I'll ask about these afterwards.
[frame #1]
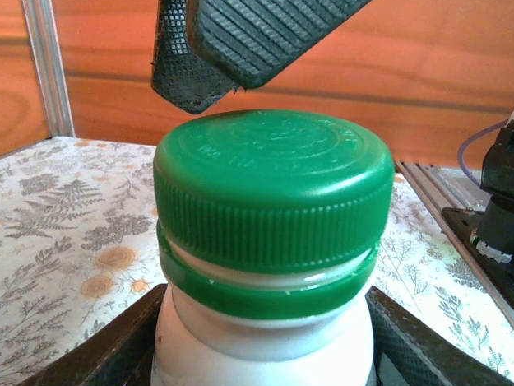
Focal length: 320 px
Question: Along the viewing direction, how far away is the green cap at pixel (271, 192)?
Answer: Around 0.050 metres.

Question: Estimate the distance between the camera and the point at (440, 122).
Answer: Roughly 0.621 metres.

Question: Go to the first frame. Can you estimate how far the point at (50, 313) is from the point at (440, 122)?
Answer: The distance is about 0.681 metres.

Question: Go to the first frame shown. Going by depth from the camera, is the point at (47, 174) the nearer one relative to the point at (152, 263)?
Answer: no

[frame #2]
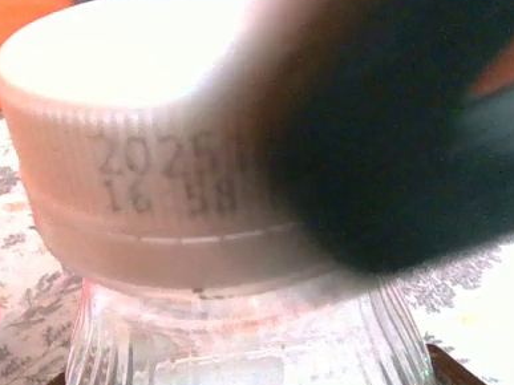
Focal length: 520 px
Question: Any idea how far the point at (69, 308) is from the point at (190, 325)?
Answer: ~0.321 metres

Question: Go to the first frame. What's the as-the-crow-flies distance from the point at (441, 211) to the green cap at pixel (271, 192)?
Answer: About 0.508 metres, straight-line.

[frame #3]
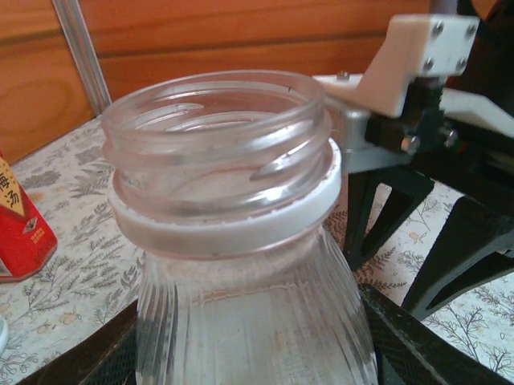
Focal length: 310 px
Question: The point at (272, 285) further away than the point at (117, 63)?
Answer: no

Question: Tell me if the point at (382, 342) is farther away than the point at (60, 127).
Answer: no

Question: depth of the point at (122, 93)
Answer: Close to 0.759 metres.

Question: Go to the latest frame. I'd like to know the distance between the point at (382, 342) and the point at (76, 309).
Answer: Straight line: 0.267 metres.

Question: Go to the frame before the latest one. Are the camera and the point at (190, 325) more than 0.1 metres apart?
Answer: no

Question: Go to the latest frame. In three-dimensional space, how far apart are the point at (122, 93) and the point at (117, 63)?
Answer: Roughly 0.069 metres.

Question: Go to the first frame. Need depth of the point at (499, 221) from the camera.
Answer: The depth is 0.351 metres.

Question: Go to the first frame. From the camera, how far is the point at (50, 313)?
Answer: The camera is 0.266 metres from the point at (50, 313).

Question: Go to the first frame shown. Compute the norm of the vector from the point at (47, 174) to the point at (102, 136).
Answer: It's about 0.240 metres.

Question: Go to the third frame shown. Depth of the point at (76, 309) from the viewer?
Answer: Maybe 0.263 metres.

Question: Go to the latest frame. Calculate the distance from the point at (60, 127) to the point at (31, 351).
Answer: They're about 0.583 metres apart.

